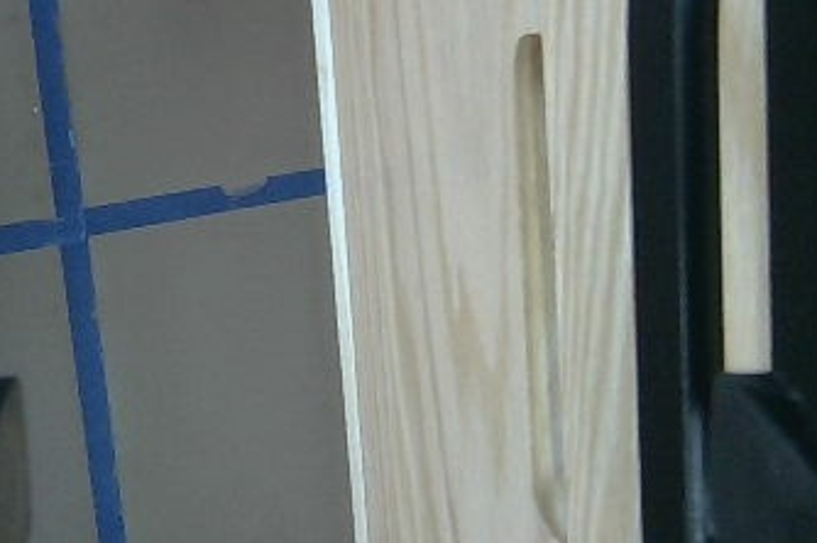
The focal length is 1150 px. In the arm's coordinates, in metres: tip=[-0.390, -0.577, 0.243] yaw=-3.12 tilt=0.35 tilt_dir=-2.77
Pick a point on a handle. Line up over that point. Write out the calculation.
Handle: pixel (676, 284)
Going straight down, the gripper lands at: (101, 192)
Error right in the image ≈ 0.040 m
Error up in the image ≈ 0.017 m, ignoring height (the point only appears below the landing spot because of the viewpoint)
Image right, in the arm's axes = (cos(yaw), sin(yaw)) = (cos(-3.12), sin(-3.12)) = (-1.000, -0.022)
Image up, in the arm's axes = (-sin(yaw), cos(yaw)) = (0.022, -1.000)
Move = error right × image right + error up × image up = 0.040 × (-1.000, -0.022) + 0.017 × (0.022, -1.000) = (-0.040, -0.018) m
Goal = tip + move = (-0.390, -0.577) + (-0.040, -0.018) = (-0.430, -0.595) m
Distance to move = √((-0.040)² + (-0.018)²) = 0.044 m
Lined up before the move (within 0.02 m)? 0.044 ≥ 0.02, so no
